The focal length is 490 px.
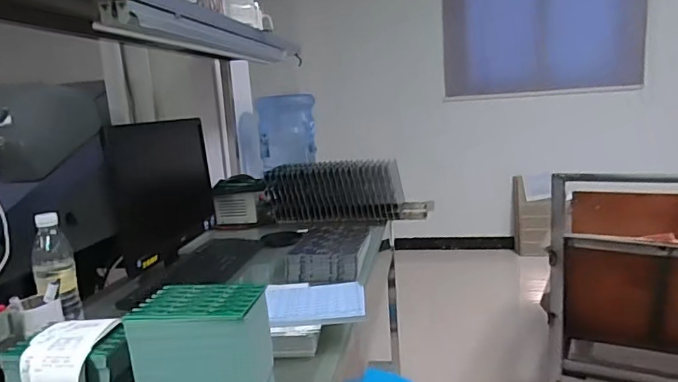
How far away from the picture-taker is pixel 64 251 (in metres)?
0.896

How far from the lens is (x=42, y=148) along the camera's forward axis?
1.612 m

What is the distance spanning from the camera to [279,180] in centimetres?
158.1

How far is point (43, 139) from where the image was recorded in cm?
160.1

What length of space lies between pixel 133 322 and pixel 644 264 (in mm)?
1549

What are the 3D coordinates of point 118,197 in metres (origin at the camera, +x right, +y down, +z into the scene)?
(-0.464, 0.013, 1.034)

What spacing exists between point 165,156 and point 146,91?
646 mm

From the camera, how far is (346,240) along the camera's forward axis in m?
1.204

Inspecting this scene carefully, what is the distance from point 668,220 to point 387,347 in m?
1.306

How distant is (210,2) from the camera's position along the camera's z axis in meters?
1.311

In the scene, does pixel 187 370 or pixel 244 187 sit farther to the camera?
pixel 244 187

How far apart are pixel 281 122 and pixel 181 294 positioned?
1.506 metres

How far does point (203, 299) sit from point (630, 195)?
2116 millimetres

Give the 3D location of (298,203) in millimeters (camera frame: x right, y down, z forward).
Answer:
(-132, 40, 1588)

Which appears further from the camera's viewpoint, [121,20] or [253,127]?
[253,127]

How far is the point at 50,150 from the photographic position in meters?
1.634

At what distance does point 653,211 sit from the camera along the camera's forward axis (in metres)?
2.092

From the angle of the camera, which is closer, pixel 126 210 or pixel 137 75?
pixel 126 210

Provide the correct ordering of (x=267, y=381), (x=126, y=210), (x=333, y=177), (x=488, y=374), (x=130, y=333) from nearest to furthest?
(x=130, y=333)
(x=267, y=381)
(x=126, y=210)
(x=333, y=177)
(x=488, y=374)

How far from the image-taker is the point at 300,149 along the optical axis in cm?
206.3

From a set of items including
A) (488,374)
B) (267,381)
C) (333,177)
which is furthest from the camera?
(488,374)

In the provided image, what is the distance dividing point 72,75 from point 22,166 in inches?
13.44

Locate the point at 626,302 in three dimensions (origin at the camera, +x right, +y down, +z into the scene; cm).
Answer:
(97.1, 37.7, 165.8)
